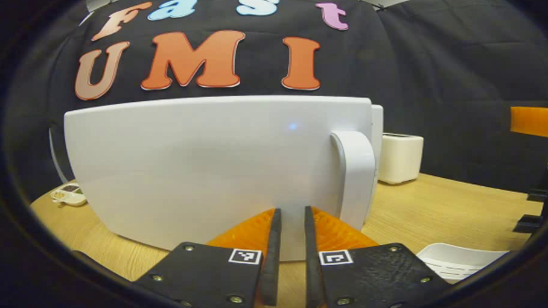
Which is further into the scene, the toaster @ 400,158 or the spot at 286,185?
The toaster @ 400,158.

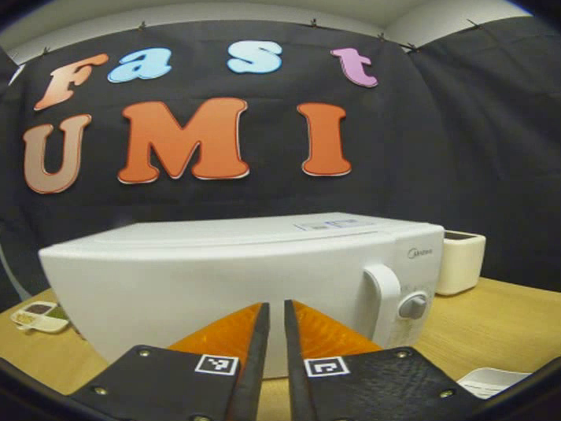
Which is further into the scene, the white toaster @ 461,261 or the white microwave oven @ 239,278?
The white toaster.

